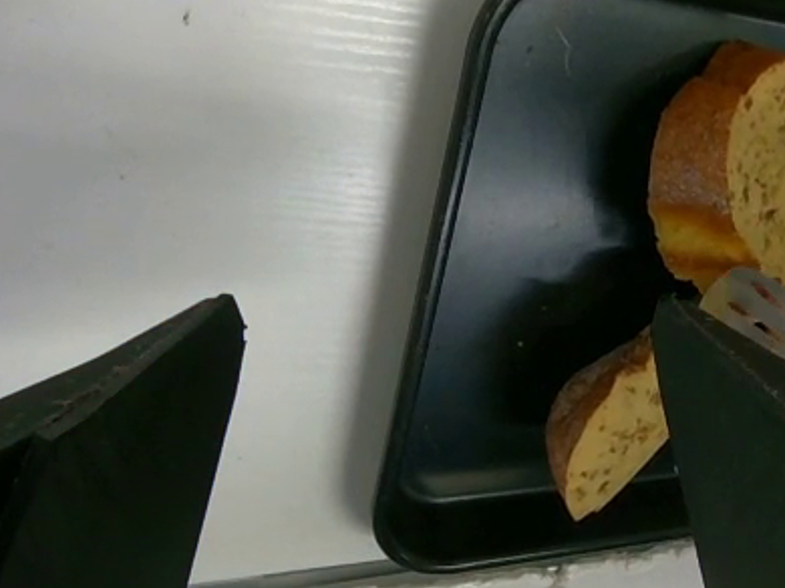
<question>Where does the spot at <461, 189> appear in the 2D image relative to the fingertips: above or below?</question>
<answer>The spot at <461, 189> appears above the fingertips in the 2D image.</answer>
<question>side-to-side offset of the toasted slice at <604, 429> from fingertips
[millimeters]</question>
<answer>Roughly 51 mm right.</answer>
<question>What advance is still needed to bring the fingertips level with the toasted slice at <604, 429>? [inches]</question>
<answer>Around 1.5 in forward.</answer>
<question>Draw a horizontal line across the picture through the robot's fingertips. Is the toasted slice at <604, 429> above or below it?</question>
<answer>In the picture, the toasted slice at <604, 429> is below the robot's fingertips.</answer>
